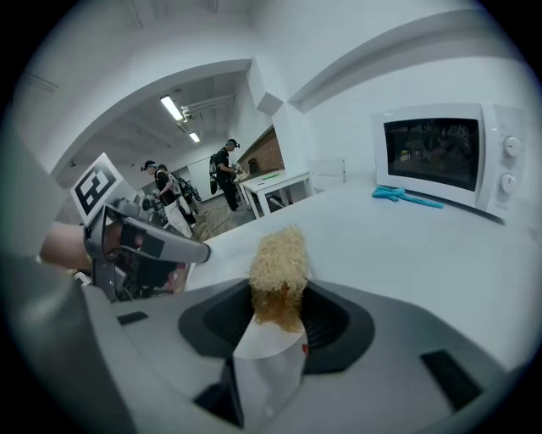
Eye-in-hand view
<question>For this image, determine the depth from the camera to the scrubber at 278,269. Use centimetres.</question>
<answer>9.8 centimetres.</answer>
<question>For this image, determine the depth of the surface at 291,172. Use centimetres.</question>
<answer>127.2 centimetres.</answer>
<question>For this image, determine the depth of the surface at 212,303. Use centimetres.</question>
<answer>6.1 centimetres.</answer>
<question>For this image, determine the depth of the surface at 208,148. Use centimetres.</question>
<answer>444.5 centimetres.</answer>
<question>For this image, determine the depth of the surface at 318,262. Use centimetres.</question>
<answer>19.8 centimetres.</answer>
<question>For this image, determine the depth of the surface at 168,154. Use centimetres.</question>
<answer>394.7 centimetres.</answer>
